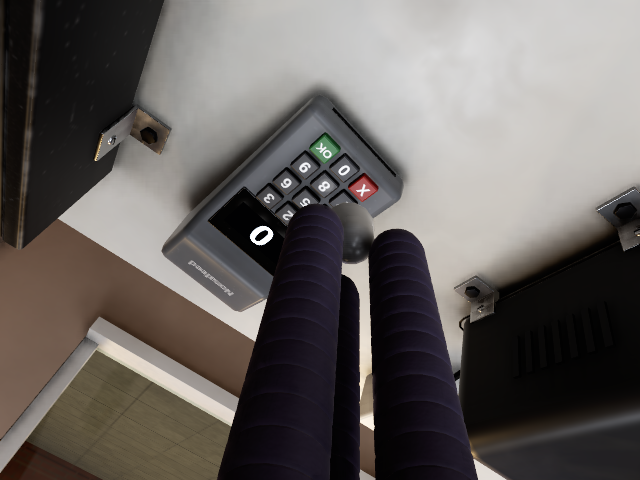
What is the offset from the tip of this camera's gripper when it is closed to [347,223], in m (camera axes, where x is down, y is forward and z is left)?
(-0.008, -0.002, 0.001)

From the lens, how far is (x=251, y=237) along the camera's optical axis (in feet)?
0.965

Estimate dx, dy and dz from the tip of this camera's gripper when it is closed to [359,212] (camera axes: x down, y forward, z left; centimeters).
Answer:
(-1.2, 0.7, -0.4)

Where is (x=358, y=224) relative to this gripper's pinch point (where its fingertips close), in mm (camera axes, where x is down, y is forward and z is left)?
(-8, -3, -3)

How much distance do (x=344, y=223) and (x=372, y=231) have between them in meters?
0.010

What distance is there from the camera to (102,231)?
16.29 inches

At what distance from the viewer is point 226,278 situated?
311 mm

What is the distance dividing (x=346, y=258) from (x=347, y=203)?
0.023 m

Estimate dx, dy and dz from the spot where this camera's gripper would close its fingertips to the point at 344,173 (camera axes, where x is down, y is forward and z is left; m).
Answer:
(-0.042, 0.111, -0.005)

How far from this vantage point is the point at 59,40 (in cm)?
17.3

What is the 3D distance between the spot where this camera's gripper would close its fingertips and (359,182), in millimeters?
119

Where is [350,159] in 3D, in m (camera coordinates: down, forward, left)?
(-0.046, 0.247, -0.018)

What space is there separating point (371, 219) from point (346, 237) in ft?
0.069

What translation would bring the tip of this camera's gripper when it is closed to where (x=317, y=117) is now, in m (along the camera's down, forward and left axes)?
(-0.071, 0.098, 0.011)

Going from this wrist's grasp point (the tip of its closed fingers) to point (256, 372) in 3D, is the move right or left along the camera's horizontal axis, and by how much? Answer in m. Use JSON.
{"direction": "left", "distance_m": 0.021}

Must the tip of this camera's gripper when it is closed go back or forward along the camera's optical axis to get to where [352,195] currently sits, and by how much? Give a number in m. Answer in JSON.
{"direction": "forward", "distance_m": 0.123}

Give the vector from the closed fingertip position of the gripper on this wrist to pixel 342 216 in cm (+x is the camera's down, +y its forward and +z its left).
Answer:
(-1.1, 0.4, 0.2)

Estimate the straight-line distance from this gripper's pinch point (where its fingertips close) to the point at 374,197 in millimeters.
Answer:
127

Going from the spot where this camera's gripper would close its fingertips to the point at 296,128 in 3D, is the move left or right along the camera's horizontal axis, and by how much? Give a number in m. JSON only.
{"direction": "left", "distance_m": 0.023}

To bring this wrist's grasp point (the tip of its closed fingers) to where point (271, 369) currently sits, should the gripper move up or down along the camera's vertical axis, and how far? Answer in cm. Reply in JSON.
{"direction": "down", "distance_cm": 1.9}
